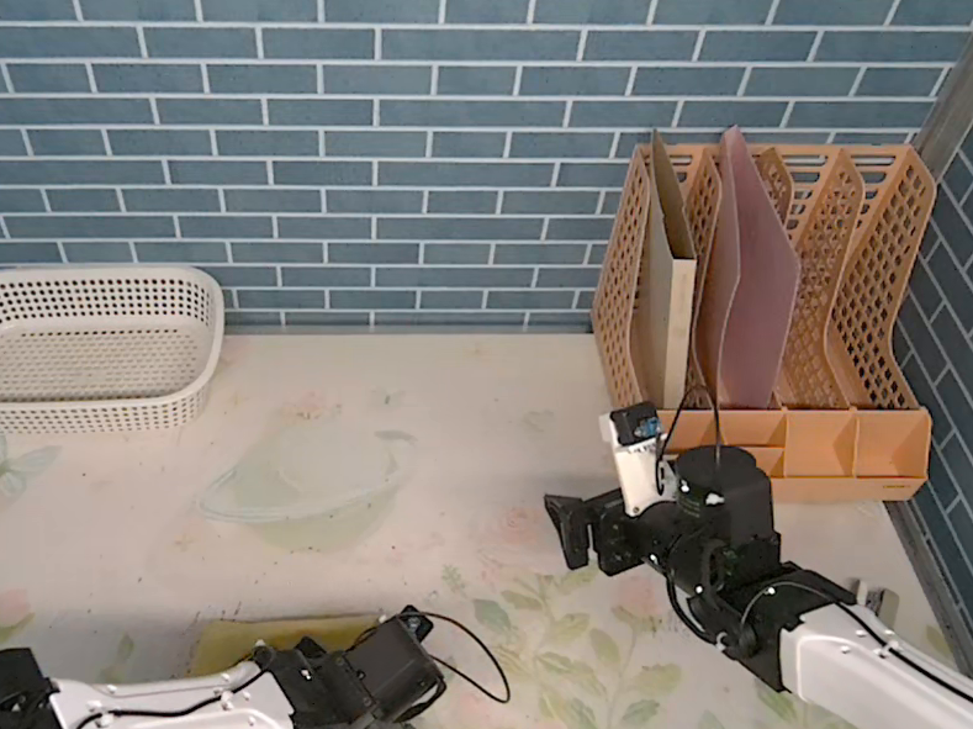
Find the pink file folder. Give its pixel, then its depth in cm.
(750, 268), 93.7 cm
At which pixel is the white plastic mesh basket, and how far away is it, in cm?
(19, 353), 120.5 cm
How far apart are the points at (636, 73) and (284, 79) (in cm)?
38.3
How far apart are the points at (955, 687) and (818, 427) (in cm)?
57.4
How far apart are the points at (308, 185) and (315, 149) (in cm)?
5.2
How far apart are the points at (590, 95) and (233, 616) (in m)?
0.689
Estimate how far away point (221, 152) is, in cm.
105.9
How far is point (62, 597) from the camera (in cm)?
97.4
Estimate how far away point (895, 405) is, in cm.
108.5
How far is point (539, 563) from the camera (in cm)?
101.6
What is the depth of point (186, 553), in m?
1.010
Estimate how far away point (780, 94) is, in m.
1.006
